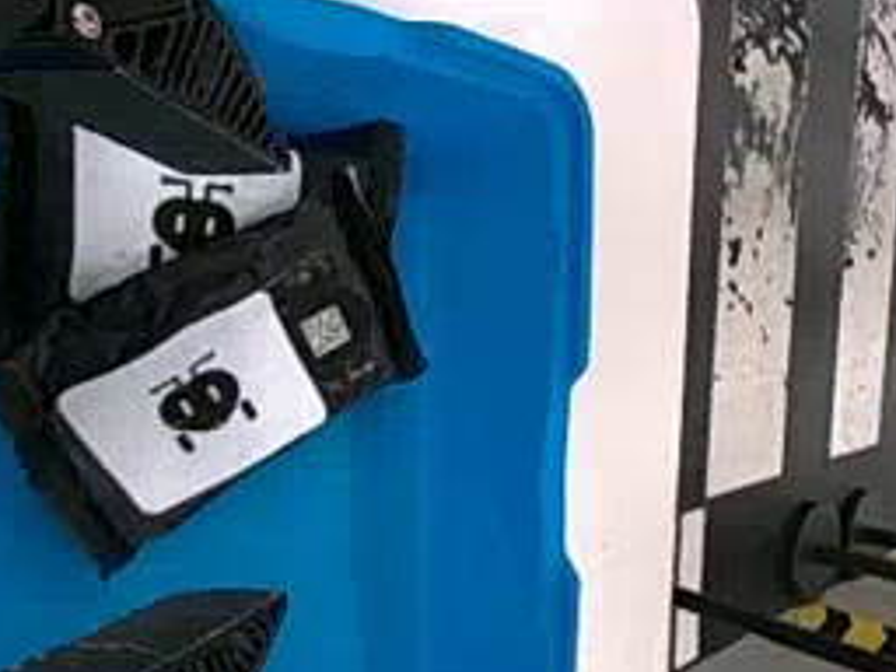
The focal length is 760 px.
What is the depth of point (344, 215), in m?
0.265
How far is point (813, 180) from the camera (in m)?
2.196
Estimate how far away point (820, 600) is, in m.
2.467
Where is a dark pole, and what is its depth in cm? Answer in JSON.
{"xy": [845, 656], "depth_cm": 152.0}
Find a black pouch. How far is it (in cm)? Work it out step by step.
Pixel: (180, 376)
Opposite edges: (31, 475), (383, 246)
Size in pixels = √((383 - 31)² + (475 - 246)²) = 420 px
Real size ≈ 12.9 cm
Depth = focal length · real size / size in pixels = 760 · 12.9 / 420 = 23.3 cm
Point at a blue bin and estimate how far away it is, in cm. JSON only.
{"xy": [397, 519], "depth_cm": 34.3}
